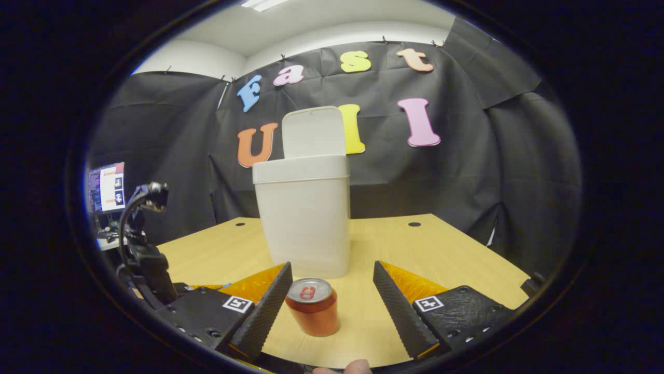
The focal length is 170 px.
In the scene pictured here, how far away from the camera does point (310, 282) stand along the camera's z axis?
18.6 centimetres

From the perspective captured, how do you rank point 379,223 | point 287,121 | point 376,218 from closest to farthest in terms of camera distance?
point 287,121 → point 379,223 → point 376,218

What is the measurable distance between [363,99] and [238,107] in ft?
3.090

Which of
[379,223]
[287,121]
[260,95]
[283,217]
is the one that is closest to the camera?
[283,217]

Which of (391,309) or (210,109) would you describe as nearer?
(391,309)

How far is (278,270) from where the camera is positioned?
126mm

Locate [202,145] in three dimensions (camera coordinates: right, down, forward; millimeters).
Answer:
(-1015, -415, 921)

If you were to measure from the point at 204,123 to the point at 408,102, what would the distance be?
1.452 meters

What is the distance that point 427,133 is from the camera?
2.140 feet

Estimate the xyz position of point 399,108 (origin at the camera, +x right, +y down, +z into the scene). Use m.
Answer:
(0.329, -0.485, 0.692)

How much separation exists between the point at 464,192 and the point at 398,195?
1.197 feet

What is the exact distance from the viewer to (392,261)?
381 mm

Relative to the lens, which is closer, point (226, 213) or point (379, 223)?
point (379, 223)

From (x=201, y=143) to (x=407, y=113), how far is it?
55.29 inches

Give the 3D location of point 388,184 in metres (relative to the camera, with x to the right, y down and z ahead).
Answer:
(0.255, -0.046, 0.753)

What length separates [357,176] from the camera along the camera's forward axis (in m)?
0.787

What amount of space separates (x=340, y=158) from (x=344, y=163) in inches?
0.63

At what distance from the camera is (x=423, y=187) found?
0.712 m

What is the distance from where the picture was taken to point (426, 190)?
2.327 feet

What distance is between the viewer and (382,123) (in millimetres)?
731

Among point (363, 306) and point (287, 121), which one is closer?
point (363, 306)

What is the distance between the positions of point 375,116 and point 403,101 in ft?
0.615

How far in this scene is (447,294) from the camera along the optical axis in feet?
0.201
